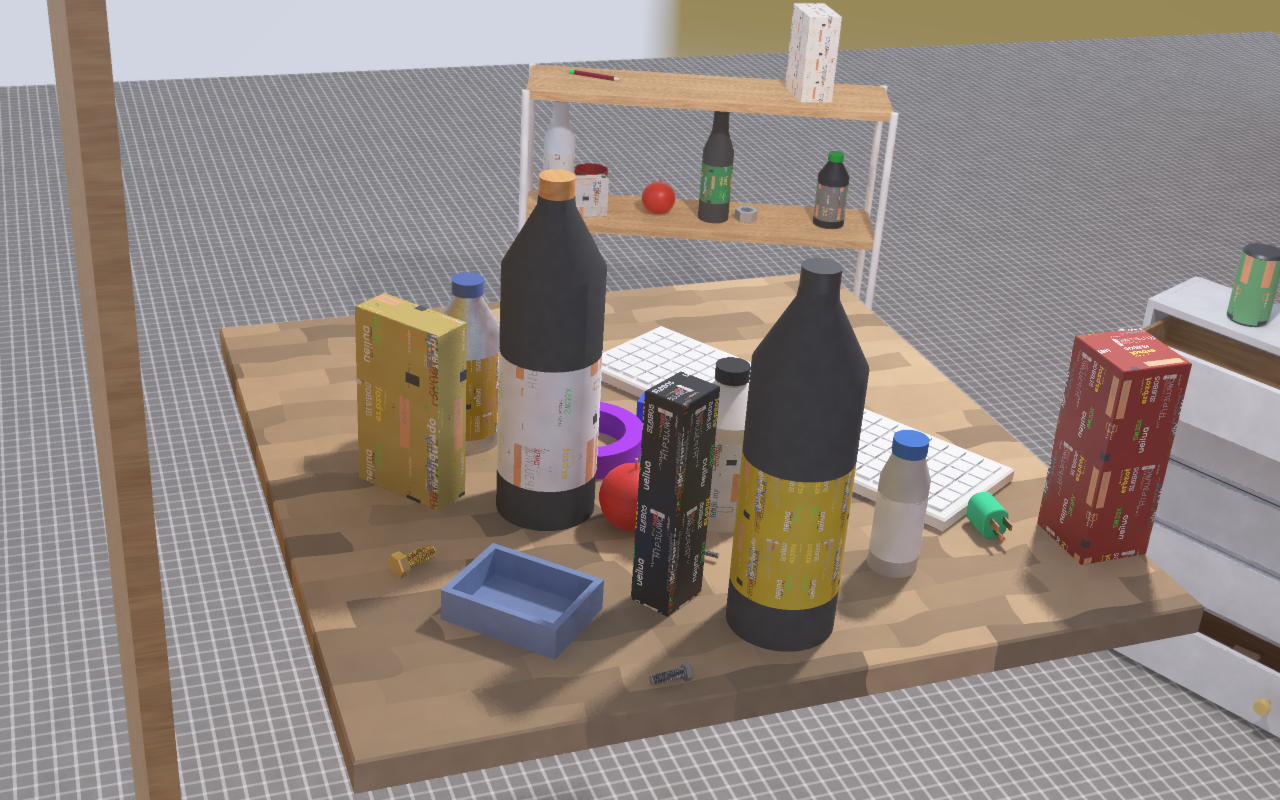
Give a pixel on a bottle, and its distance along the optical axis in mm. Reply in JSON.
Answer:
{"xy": [797, 469], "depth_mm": 1197}

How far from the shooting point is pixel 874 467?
1.508 meters

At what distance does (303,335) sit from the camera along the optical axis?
1.723 metres

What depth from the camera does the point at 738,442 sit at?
4.534ft

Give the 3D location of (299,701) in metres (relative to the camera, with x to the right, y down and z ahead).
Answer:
(-0.551, 0.488, 2.611)

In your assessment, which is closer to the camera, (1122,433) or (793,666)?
(793,666)

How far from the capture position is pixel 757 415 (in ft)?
3.936

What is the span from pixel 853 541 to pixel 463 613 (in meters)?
0.364

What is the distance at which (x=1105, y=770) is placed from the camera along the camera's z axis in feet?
8.457

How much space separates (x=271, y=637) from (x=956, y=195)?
2.878 meters

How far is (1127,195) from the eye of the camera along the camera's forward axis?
5014 mm

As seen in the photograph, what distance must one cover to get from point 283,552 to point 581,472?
0.266m

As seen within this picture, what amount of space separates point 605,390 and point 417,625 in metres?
0.443

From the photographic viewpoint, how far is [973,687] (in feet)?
9.021

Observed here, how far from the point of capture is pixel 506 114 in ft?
17.592

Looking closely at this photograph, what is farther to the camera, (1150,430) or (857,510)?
(857,510)

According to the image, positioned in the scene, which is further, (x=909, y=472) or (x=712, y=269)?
(x=712, y=269)

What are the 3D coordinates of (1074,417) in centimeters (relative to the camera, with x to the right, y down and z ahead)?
(37.5, 1.5, 139.4)
